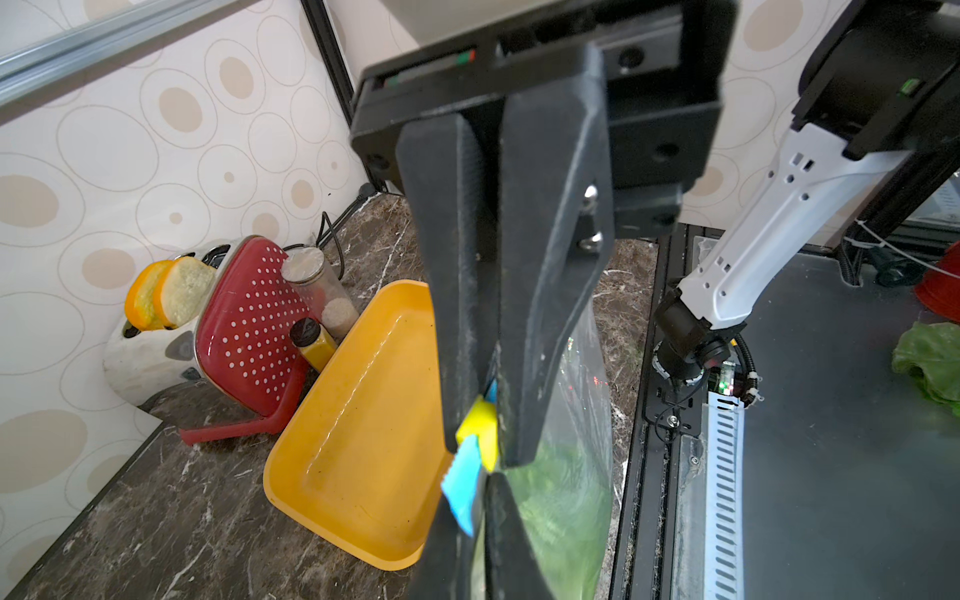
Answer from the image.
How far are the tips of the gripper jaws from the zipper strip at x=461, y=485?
It measures 0.026 m.

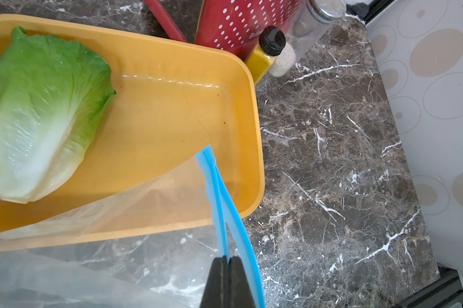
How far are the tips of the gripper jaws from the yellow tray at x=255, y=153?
It measures 0.219 m.

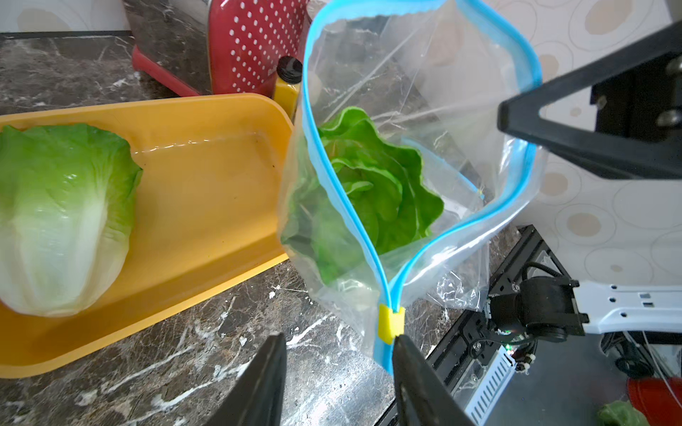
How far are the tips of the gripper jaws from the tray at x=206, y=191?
It measures 0.340 m.

